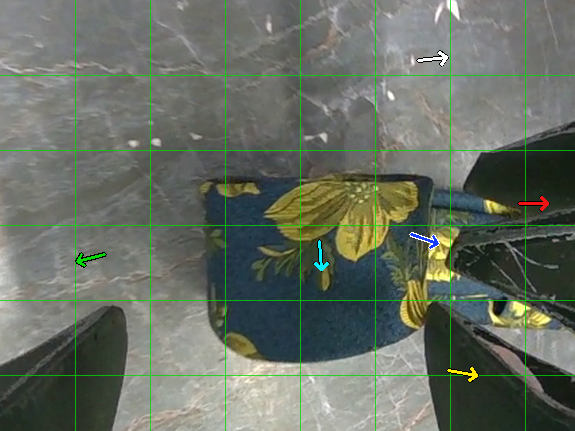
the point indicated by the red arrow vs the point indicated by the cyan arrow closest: the point indicated by the cyan arrow
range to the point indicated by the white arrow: 229 millimeters
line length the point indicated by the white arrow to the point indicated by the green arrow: 157 millimeters
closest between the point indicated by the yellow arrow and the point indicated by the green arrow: the point indicated by the yellow arrow
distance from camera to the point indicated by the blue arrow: 223 millimeters
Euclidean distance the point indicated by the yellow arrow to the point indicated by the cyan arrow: 50 millimeters
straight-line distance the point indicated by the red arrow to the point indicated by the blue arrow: 58 millimeters
